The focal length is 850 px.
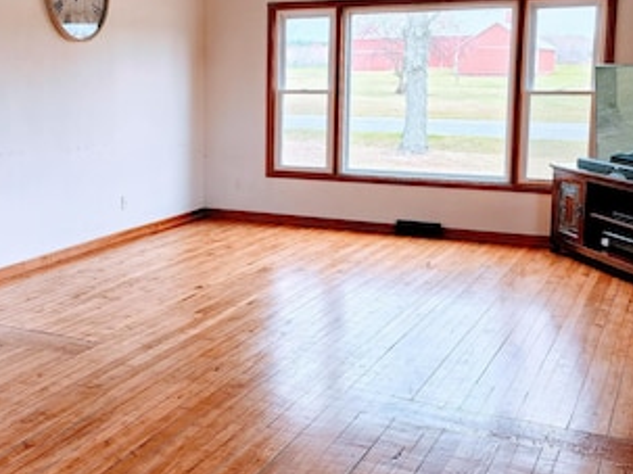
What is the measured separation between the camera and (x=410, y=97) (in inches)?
300

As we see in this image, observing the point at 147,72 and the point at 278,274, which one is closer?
the point at 278,274

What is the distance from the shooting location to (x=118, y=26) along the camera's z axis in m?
6.71

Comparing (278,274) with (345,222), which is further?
(345,222)

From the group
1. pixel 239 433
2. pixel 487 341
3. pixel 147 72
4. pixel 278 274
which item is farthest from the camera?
pixel 147 72

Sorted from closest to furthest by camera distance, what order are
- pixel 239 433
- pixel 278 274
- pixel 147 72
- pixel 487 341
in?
pixel 239 433 → pixel 487 341 → pixel 278 274 → pixel 147 72

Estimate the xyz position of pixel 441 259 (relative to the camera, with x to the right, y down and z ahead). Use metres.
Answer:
(0.94, 0.17, 6.73)

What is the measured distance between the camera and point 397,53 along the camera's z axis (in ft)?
24.8

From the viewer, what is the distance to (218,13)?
7.99 m

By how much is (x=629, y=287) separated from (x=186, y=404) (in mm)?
3571

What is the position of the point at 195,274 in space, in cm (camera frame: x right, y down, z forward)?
(-86, 27, 599)

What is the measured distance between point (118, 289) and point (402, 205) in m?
3.09

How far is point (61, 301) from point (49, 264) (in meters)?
1.08

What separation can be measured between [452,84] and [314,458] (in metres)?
4.87

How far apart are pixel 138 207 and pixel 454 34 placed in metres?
3.09

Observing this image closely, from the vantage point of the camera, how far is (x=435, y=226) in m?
7.64

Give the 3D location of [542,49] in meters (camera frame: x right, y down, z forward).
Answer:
(1.79, -1.53, 7.13)

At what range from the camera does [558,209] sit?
6.97 m

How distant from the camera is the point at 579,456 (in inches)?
134

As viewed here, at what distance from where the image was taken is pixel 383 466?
3.21 meters

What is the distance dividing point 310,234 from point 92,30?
2652mm

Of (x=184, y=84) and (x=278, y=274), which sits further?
(x=184, y=84)

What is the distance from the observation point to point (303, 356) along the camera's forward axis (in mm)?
4348
